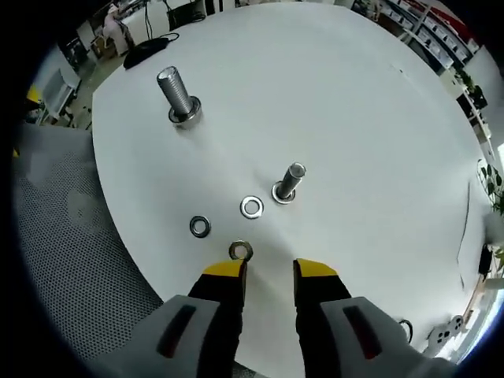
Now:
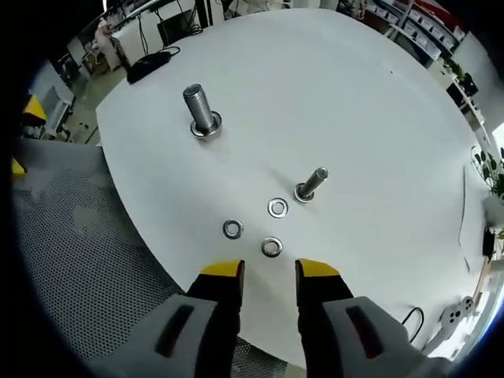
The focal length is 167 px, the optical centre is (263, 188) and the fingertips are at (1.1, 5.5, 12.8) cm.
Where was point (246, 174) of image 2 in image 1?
[221, 167]
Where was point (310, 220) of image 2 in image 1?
[287, 222]
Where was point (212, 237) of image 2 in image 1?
[179, 233]
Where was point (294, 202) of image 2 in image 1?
[270, 202]
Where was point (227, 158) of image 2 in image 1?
[205, 149]
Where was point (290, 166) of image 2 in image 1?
[273, 162]
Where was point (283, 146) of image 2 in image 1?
[266, 139]
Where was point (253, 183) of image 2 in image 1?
[228, 177]
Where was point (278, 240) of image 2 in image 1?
[247, 243]
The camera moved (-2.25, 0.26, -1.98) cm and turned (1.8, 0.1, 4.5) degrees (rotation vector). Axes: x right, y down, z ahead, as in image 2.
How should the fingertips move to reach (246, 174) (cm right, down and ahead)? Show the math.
Match in image 1: (221, 167)
Lens distortion: small
Corrected for the turn = (221, 167) rotated by (-1.8, -0.1, -4.5) degrees = (220, 176)
Disparity in x = 220 - 246 = -26 px
Pixels from centre = 220 - 263 = -43 px
Depth = (focal length × move right - pixels from centre × move ahead) / disparity = (167 × (-2.25) - (-43) × (-1.98)) / (-26) = (-375.75 - 85.14) / (-26) = -460.89 / (-26) = 17.7 cm
Right of the camera = (x - centre x) × depth / focal length = (246 - 263) × 17.7 / 167 = -1.8 cm
Down from the camera = (y - centre y) × depth / focal length = (174 - 188) × 17.7 / 167 = -1.5 cm
Offset = (right, down, depth) - fingertips = (-1.8, -1.5, 17.7) - (1.1, 5.5, 12.8) = (-2.9, -7.0, 4.9) cm
Between the fingers? no
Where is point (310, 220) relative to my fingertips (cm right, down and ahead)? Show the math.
Match in image 1: (287, 222)
Lens distortion: too large to triangulate
Depth by eye ≈ 15.6 cm
Right of the camera ≈ 4.6 cm
Down from the camera ≈ 3.1 cm
Offset = (right, down, depth) - fingertips = (4.6, 3.1, 15.6) - (1.1, 5.5, 12.8) = (3.5, -2.4, 2.8) cm
Between the fingers? no
